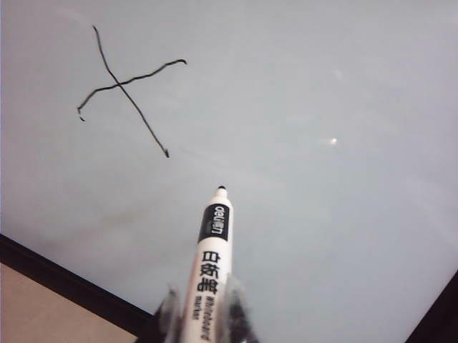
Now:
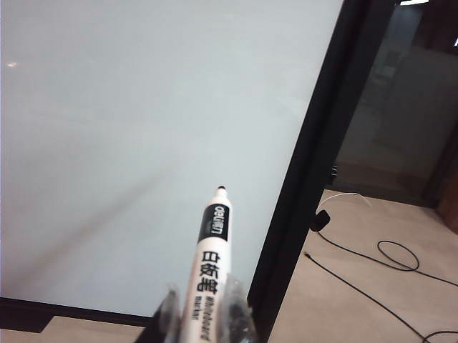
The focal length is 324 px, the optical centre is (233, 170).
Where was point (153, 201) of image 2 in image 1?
[304, 274]
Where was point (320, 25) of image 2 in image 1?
out of view
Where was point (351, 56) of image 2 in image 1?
out of view
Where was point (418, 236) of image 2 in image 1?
out of view
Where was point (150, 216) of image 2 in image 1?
[297, 287]
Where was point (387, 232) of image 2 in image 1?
out of view
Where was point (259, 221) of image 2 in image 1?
[401, 322]
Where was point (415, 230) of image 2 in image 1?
out of view
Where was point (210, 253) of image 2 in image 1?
on the gripper
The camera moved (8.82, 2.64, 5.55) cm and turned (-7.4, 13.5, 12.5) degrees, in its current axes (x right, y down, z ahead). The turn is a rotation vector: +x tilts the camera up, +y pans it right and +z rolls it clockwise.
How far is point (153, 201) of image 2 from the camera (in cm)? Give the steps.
In image 1: (304, 274)
Lens distortion: small
Without the rotation = (304, 274) rotated by (7.4, -13.5, -12.5) degrees = (241, 219)
Shift in x = 241 - 153 = 88 px
Pixels from centre = 241 - 233 = 8 px
Depth = (focal length · move right - pixels from centre · move ahead) / shift = (324 · 8.82 - 8 · 5.55) / 88 = (2857.68 - 44.4) / 88 = 2813.28 / 88 = 32.0 cm
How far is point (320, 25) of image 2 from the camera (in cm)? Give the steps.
In image 1: out of view, so can't triangulate
Depth by eye ≈ 26.5 cm
